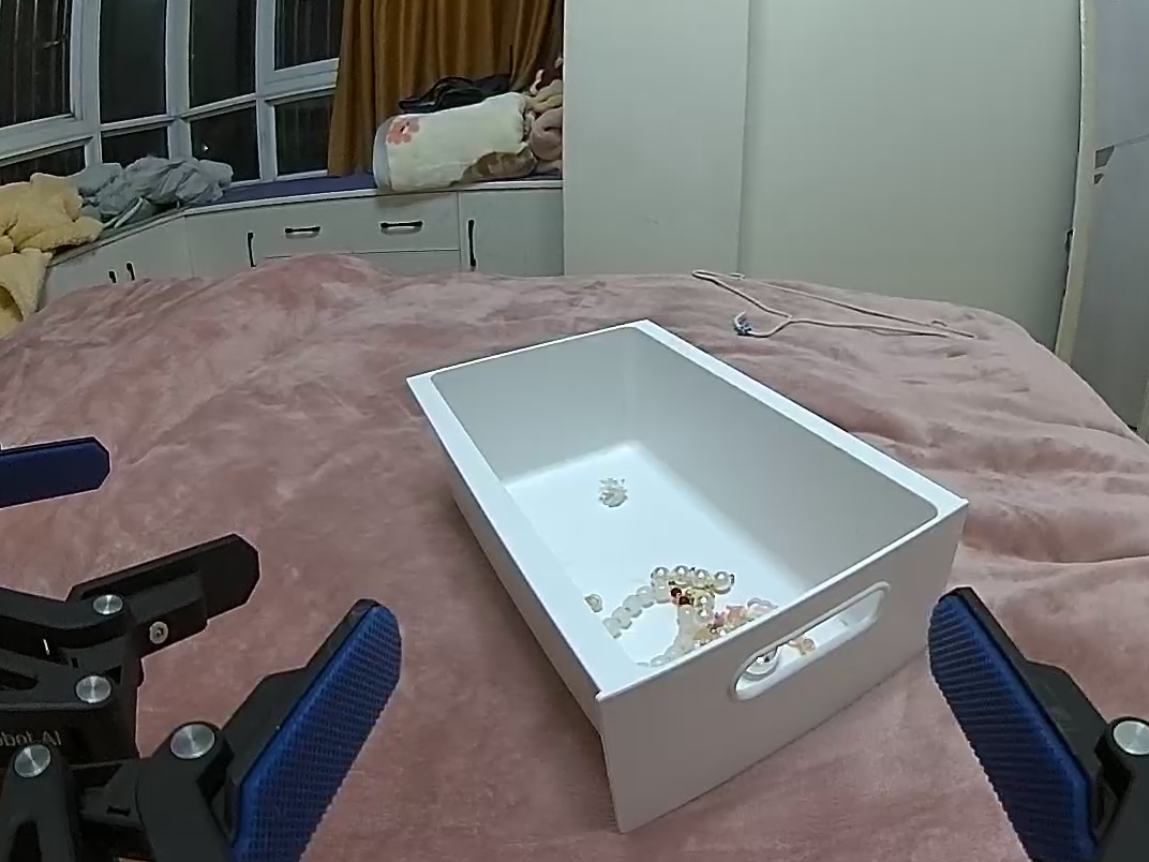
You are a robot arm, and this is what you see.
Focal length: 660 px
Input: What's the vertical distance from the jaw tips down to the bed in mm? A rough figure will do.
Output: 165
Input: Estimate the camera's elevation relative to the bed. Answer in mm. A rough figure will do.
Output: 254
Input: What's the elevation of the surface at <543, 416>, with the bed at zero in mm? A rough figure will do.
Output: 47
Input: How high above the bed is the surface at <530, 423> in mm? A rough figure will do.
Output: 45
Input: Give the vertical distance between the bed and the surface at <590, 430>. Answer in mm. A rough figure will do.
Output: 25
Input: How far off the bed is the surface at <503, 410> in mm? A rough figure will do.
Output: 62
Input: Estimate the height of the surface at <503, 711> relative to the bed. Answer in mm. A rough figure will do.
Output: 0
